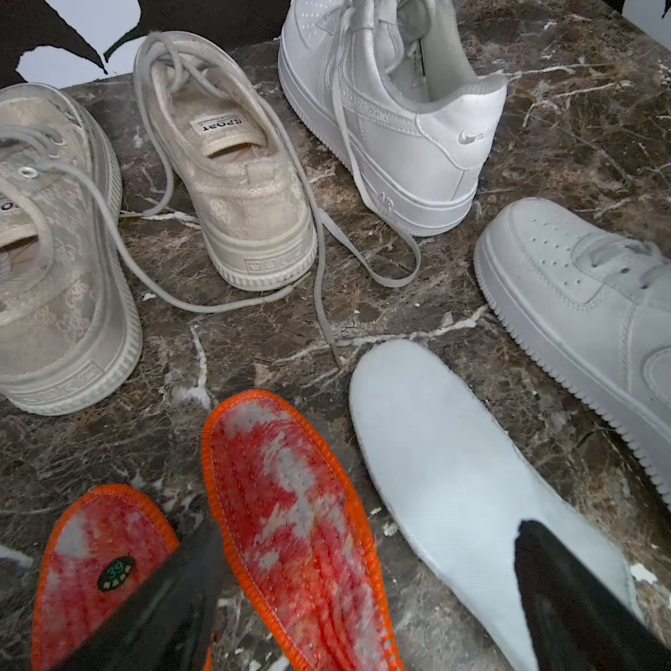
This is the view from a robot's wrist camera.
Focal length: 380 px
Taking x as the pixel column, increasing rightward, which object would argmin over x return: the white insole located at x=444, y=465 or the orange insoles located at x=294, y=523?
the orange insoles
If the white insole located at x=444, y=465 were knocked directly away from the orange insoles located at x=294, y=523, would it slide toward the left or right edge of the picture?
right
